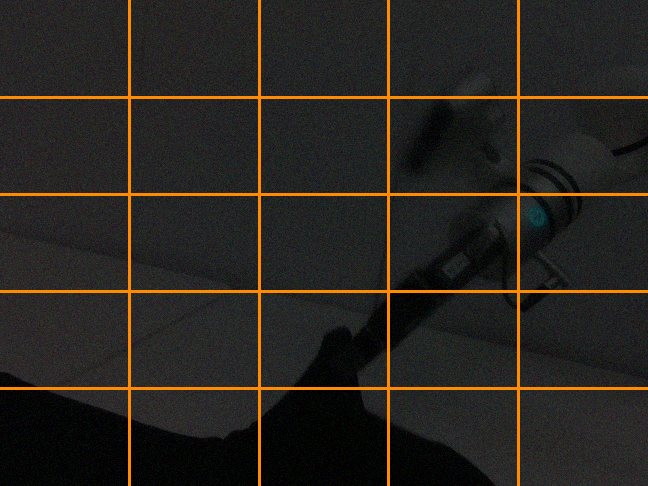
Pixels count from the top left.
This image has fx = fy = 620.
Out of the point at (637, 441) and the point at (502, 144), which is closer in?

the point at (637, 441)

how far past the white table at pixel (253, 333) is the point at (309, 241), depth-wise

0.15m

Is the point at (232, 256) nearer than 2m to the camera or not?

yes

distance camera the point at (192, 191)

0.90m

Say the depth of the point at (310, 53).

0.81m

